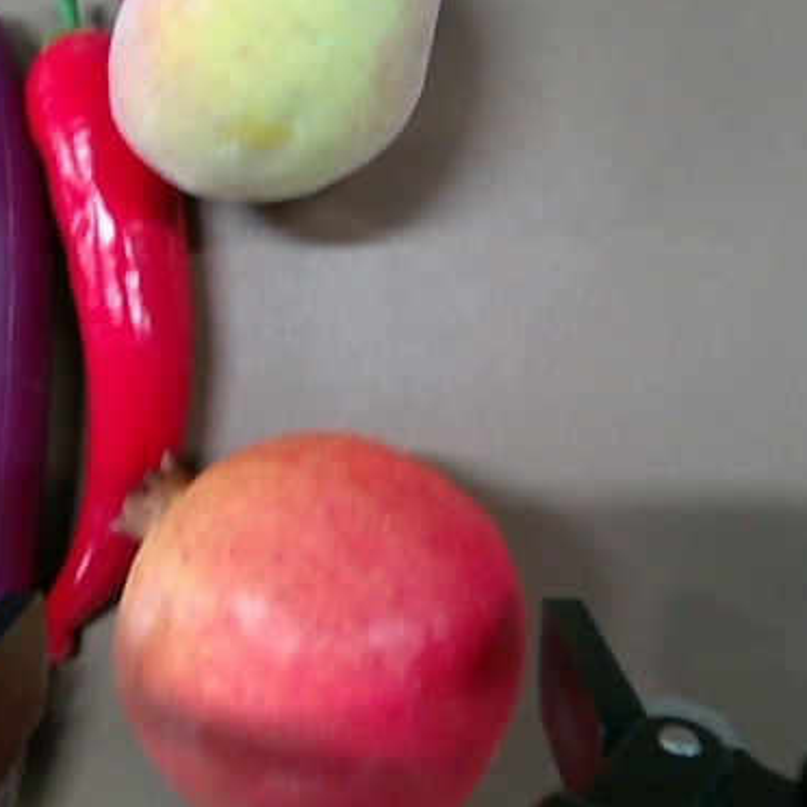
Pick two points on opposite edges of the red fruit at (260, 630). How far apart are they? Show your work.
True span ≈ 7.3 cm
Edge pixels: (116, 630), (526, 630)
Span in the image = 526 - 116 = 410 px
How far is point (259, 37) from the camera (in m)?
0.147
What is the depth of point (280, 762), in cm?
13.3
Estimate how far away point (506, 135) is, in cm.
20.8
